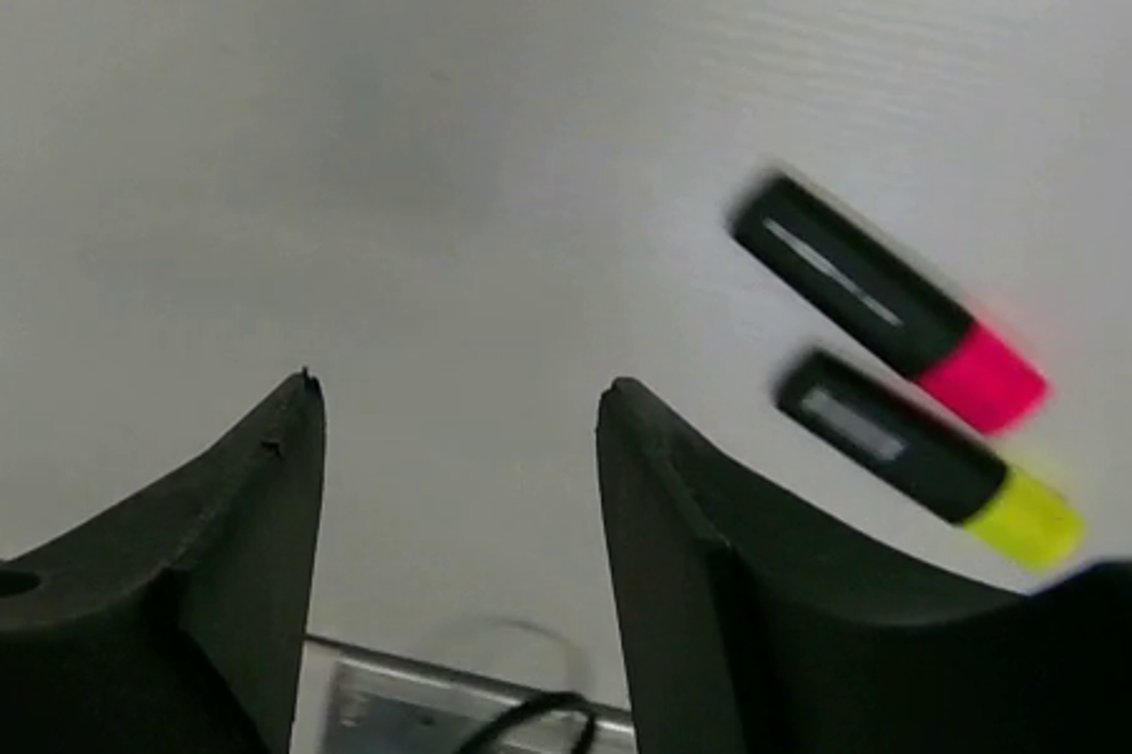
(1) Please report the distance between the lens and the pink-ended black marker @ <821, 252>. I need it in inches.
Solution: Around 11.0 inches.
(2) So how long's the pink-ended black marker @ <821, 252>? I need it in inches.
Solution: Around 4.1 inches, longest side.
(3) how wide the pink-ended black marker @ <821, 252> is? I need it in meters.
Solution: I'd put it at 0.025 meters.
